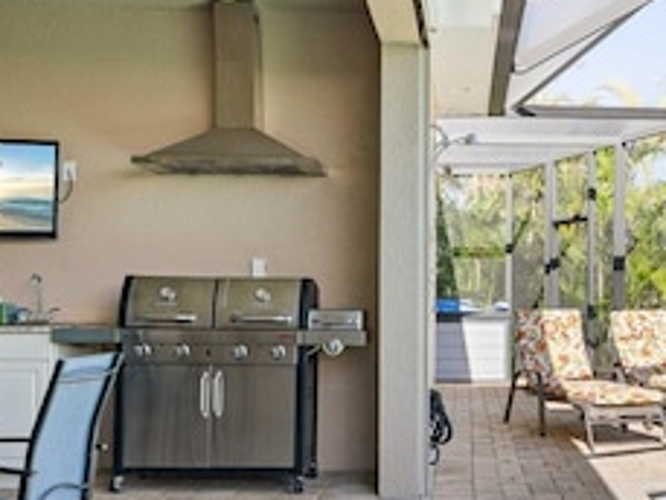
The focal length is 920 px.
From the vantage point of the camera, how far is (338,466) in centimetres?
580

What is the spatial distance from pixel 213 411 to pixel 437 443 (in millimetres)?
1687

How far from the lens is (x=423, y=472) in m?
5.15

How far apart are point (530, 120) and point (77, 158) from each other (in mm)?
4114

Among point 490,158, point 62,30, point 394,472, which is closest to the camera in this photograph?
point 394,472

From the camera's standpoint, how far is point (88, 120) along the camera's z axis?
615 centimetres

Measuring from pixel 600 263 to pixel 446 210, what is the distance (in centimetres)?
287

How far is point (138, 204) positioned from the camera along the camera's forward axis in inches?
240

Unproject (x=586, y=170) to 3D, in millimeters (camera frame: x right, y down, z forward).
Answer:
(2905, -918, 10248)

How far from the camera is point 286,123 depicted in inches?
234

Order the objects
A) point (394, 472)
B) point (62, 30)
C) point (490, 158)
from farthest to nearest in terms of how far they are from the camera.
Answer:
1. point (490, 158)
2. point (62, 30)
3. point (394, 472)

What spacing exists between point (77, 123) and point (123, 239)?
0.77 metres

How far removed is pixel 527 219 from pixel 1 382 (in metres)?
7.42

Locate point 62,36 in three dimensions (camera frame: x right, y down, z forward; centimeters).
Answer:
(-160, -131, 619)

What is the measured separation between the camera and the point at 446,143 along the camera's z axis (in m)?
9.53

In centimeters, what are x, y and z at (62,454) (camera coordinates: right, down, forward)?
(-83, 66, 313)

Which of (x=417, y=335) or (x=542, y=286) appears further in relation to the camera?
(x=542, y=286)

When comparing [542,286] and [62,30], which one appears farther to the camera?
[542,286]

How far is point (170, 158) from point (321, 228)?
3.18 feet

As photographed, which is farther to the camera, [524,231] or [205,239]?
[524,231]

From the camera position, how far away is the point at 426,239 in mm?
5435

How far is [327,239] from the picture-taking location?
5.89 meters

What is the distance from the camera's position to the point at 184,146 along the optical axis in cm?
573
